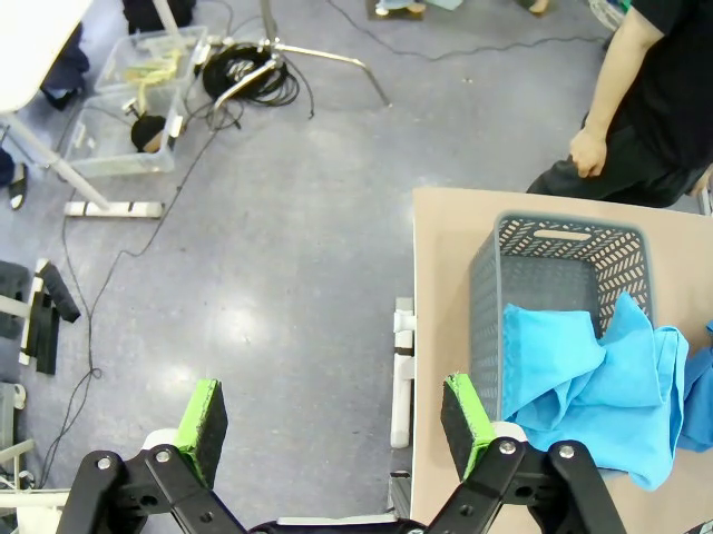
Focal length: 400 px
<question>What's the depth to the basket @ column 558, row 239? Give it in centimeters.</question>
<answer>47.3</answer>
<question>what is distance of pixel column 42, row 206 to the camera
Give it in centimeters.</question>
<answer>148.0</answer>
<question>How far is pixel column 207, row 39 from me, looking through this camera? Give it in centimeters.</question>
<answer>164.0</answer>
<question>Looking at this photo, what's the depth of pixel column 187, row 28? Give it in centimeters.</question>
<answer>159.8</answer>
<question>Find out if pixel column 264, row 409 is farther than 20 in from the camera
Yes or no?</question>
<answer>Yes</answer>
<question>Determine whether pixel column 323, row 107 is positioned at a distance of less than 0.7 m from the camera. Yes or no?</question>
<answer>No</answer>
